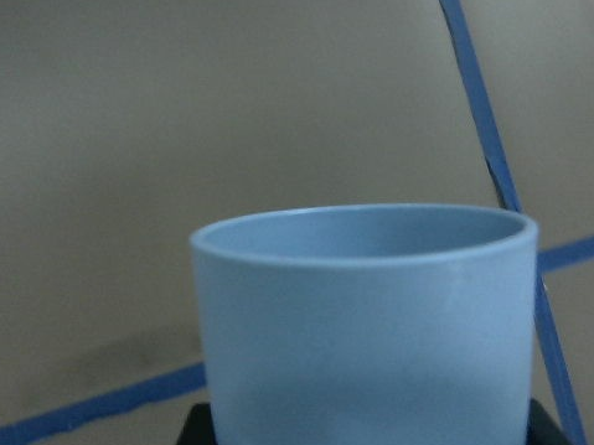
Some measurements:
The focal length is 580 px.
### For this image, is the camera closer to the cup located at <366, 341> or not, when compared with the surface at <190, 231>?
Yes.

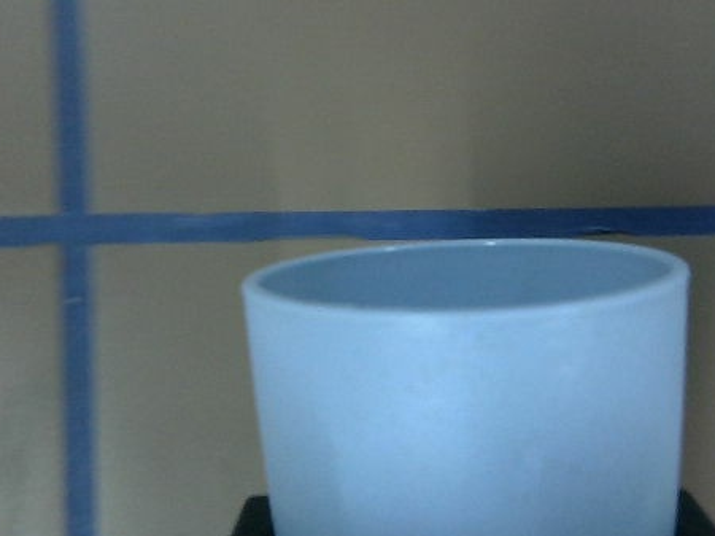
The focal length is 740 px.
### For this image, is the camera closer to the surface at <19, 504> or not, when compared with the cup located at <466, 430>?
No.

